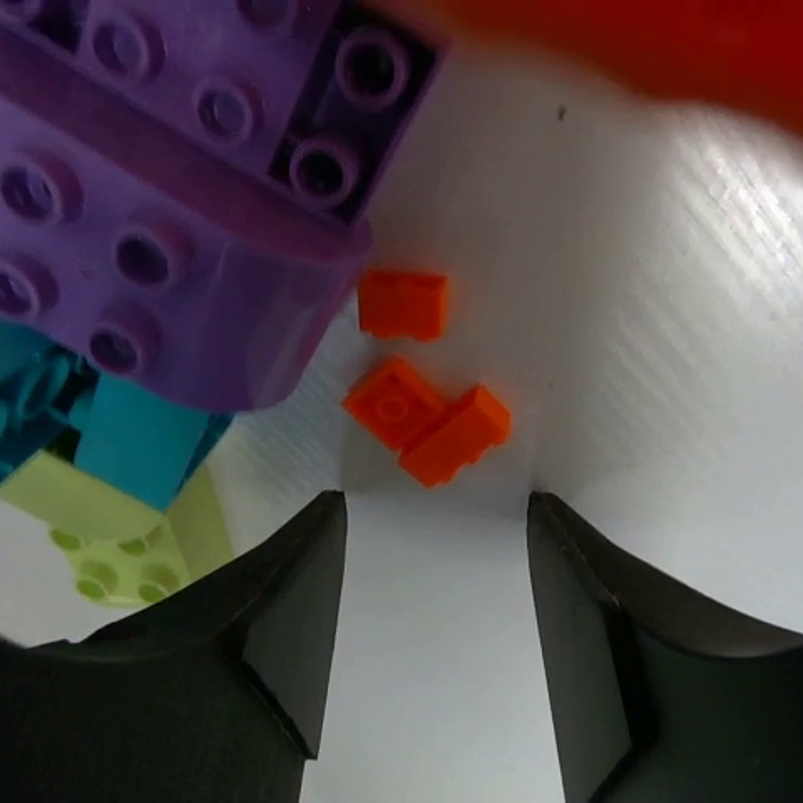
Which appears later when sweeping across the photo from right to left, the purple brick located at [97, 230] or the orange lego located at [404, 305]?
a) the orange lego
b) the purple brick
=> b)
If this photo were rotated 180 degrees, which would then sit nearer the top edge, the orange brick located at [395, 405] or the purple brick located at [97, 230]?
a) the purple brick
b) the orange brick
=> b)
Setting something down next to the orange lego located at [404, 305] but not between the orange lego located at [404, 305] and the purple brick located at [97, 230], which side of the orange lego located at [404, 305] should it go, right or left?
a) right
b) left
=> a)
